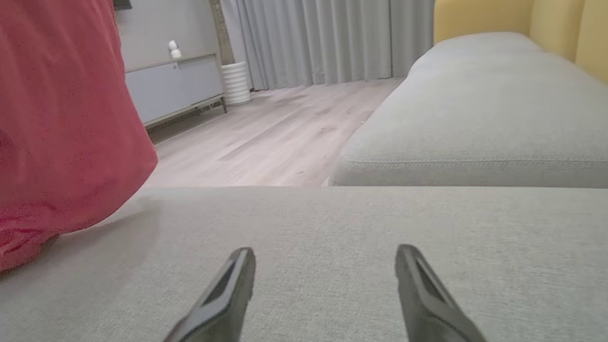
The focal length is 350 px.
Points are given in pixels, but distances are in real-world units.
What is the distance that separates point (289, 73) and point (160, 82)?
1.742 m

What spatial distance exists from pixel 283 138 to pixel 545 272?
78.27 inches

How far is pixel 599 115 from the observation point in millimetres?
571

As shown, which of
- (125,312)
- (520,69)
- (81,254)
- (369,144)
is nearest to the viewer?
(125,312)

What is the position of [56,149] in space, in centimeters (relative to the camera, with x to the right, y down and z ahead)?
(-23.8, -2.0, 35.1)

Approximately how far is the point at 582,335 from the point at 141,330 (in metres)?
0.270

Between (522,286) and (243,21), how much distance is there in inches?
166.73

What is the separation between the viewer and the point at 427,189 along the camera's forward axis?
0.384 meters

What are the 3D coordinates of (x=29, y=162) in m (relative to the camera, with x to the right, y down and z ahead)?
(-0.249, -0.007, 0.327)

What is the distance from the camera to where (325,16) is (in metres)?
3.687

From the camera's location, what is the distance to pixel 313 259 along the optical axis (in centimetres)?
27.0

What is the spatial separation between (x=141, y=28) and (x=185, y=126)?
76.1 centimetres

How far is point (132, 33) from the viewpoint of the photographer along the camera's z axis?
278.8 cm

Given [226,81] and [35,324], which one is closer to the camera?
[35,324]

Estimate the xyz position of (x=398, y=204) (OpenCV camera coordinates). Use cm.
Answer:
(9.4, 3.4, 34.5)

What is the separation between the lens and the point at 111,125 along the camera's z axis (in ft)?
1.297

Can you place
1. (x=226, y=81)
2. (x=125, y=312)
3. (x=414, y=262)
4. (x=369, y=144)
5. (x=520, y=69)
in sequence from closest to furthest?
(x=414, y=262) < (x=125, y=312) < (x=369, y=144) < (x=520, y=69) < (x=226, y=81)

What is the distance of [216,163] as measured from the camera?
1.912m

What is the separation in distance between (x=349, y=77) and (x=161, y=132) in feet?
6.425

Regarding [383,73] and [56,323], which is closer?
[56,323]

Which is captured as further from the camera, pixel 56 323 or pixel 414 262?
pixel 56 323

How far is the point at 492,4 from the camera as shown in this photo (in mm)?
2387

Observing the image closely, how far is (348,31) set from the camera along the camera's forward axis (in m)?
3.648
